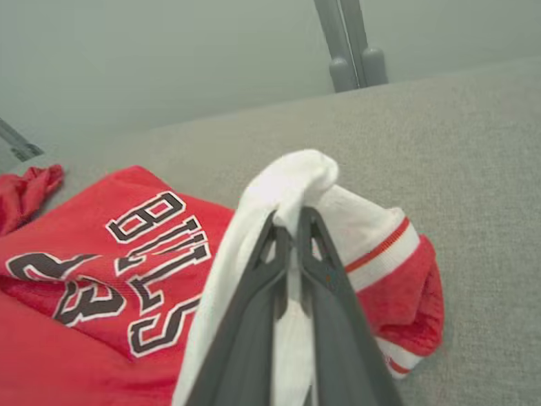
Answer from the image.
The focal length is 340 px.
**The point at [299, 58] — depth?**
24.1 inches

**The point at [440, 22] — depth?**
20.1 inches

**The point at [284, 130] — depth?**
13.2 inches

